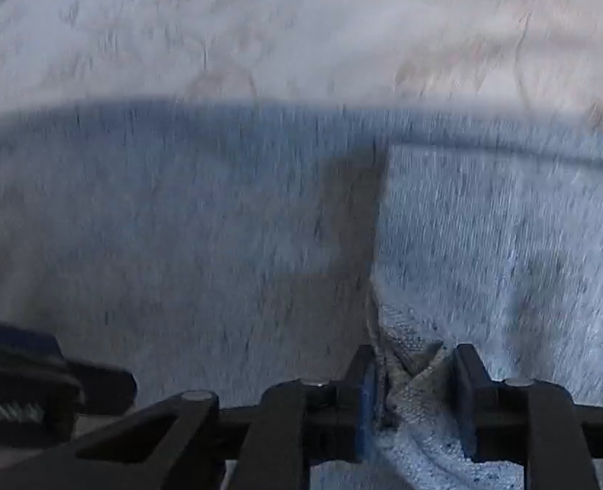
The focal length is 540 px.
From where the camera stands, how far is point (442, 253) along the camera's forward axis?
0.538 feet

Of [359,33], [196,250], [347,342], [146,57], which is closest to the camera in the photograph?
[347,342]

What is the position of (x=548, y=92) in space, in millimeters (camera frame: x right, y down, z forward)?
(115, -73, 230)

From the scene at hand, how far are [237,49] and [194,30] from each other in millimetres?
58

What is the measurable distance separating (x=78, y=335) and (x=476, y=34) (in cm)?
25.9

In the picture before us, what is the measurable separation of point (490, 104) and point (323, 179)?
87 millimetres

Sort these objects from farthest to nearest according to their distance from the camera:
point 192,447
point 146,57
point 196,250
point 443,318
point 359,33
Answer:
point 146,57 > point 359,33 > point 196,250 > point 443,318 > point 192,447

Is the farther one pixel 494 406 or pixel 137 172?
pixel 137 172

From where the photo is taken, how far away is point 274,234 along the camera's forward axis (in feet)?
0.78

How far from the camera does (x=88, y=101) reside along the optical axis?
1.148 feet

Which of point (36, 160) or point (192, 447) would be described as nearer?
point (192, 447)

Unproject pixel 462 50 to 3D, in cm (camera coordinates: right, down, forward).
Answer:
(8.2, -10.3, 26.4)

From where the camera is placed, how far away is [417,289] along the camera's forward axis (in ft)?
0.52

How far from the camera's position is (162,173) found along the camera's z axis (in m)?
0.28

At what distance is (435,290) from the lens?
15.9cm

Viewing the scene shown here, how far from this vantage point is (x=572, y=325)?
159mm

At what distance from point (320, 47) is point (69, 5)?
355 mm

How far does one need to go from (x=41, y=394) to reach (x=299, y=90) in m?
0.20

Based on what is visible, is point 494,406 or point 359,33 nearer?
point 494,406

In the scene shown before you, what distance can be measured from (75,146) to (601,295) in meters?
0.30

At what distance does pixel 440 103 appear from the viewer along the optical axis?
0.25 metres

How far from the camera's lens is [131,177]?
28.8 centimetres

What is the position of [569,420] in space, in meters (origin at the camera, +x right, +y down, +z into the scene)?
(0.041, 0.029, 0.075)
